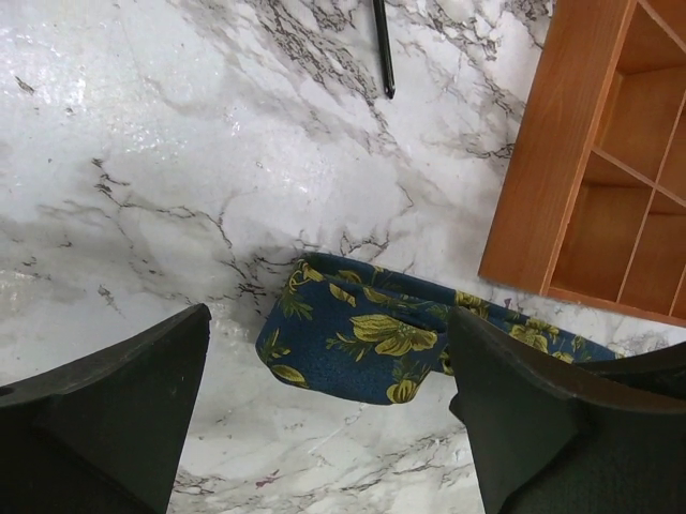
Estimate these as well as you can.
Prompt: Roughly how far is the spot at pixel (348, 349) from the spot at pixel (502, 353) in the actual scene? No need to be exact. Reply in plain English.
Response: Approximately 0.09 meters.

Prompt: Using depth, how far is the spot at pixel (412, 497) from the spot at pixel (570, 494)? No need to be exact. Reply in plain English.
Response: 0.26 meters or so.

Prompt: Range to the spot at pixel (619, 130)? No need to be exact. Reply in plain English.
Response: Roughly 0.31 meters from the viewpoint.

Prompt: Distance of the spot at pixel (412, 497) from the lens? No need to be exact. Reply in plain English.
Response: Depth: 0.30 meters.

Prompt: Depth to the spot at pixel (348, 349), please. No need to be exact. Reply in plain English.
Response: Around 0.18 meters.

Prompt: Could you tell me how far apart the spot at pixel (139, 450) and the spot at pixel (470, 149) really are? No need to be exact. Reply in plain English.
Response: Somewhere around 0.23 meters.

